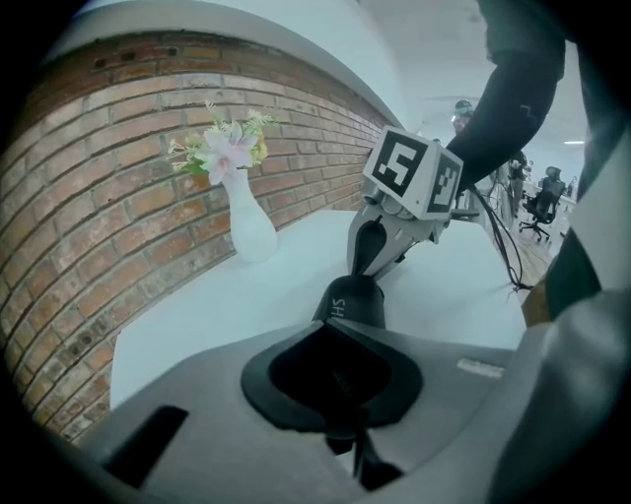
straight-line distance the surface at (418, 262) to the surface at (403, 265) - 3.0cm
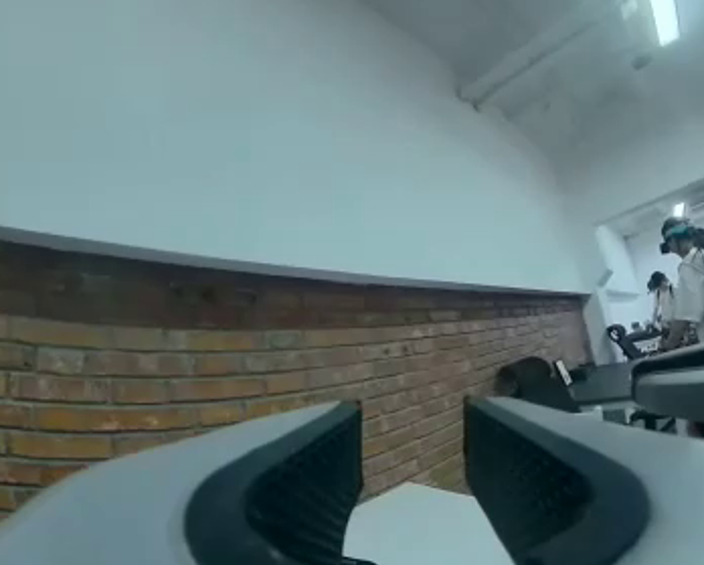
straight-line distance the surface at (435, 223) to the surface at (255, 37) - 97.3cm
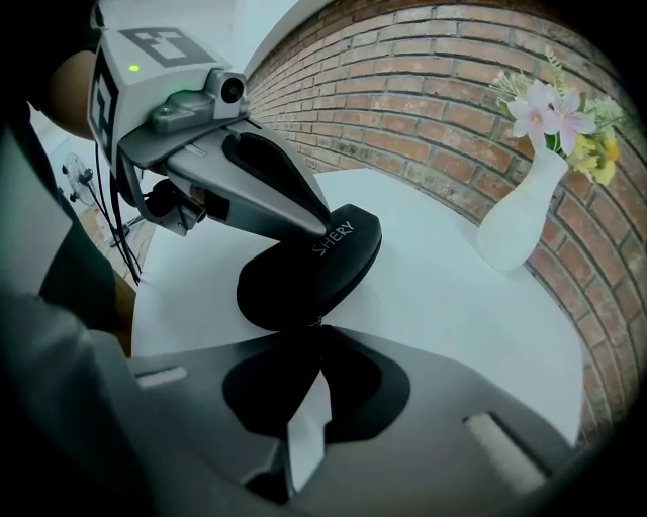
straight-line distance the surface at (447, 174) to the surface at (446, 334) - 37.1cm
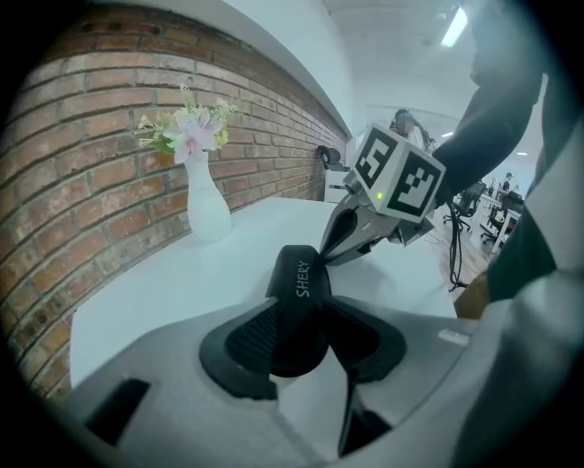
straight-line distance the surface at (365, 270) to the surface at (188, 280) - 30.7cm
